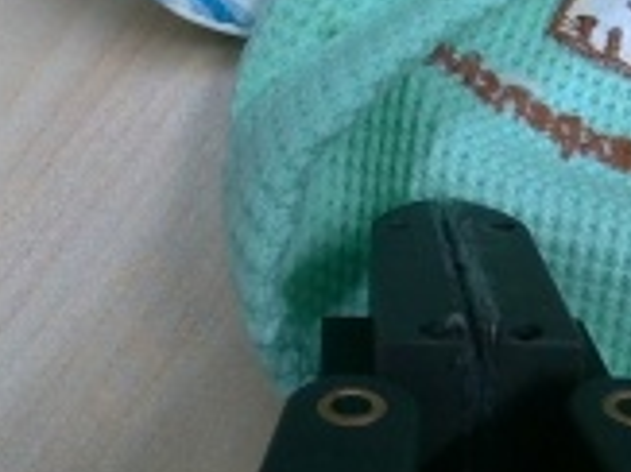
**Say which is nearer to the lens: the point at [478, 29] or the point at [9, 114].**
point at [478, 29]

**What's the distance from my viewpoint to the point at [40, 148]? Measure in mm.**
116

**Estimate the distance from the camera to the point at [106, 470]. Measure in mm.**
106

**At what distance from the camera does the point at [149, 137] appear? Measure in mm.**
117

**Can you tell if the point at [199, 210] is more than 200 millimetres away from the camera?**
no

